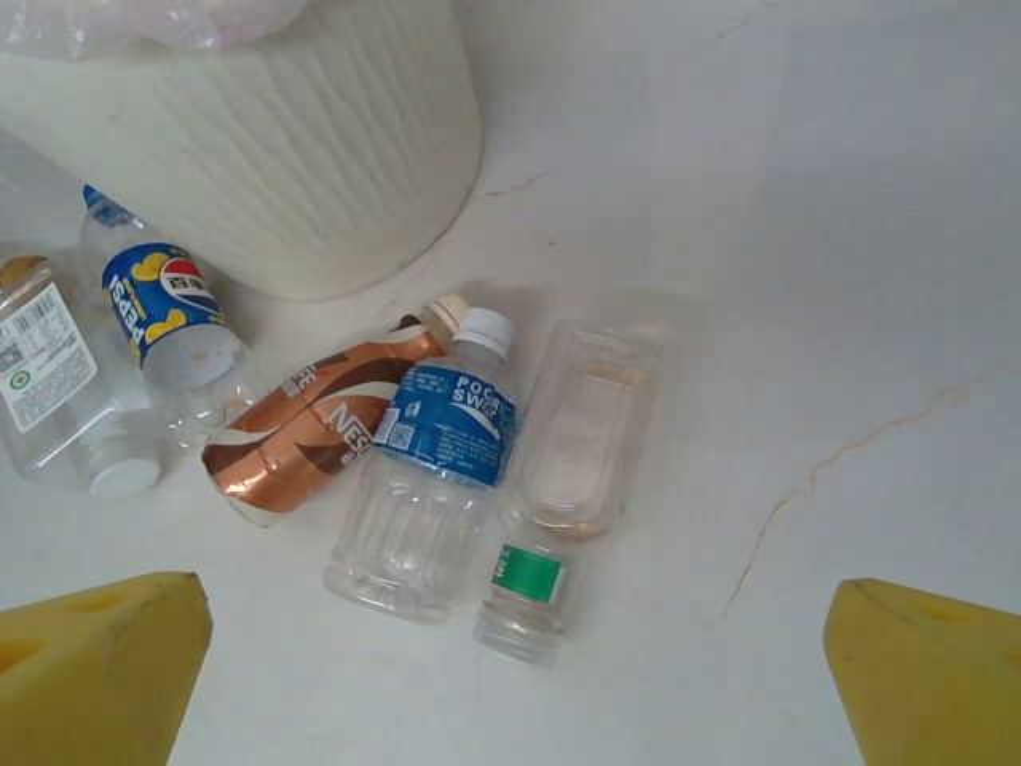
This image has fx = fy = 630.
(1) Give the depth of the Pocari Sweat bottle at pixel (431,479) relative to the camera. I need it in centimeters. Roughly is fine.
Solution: Close to 30 cm.
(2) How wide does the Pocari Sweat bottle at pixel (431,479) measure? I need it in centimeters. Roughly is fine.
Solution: Around 6 cm across.
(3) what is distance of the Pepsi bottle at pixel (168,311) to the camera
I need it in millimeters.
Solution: The Pepsi bottle at pixel (168,311) sits about 363 mm away.
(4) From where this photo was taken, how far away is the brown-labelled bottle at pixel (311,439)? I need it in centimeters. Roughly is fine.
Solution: Around 32 cm.
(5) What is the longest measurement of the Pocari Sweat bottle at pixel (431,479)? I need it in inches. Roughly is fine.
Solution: I'd put the Pocari Sweat bottle at pixel (431,479) at 6 in.
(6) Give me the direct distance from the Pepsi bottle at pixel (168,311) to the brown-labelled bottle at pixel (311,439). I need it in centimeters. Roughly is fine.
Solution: 13 cm
